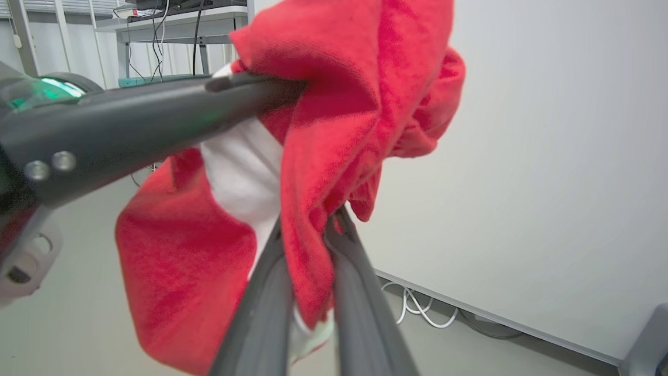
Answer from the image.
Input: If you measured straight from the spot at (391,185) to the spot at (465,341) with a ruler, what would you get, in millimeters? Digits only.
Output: 415
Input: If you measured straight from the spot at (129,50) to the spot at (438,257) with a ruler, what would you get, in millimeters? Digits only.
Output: 1736
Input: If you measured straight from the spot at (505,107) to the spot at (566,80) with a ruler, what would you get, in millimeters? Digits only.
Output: 95
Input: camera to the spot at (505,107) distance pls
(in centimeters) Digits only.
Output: 53.3
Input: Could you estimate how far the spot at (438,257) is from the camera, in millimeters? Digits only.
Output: 703
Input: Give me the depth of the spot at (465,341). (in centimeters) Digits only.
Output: 70.3
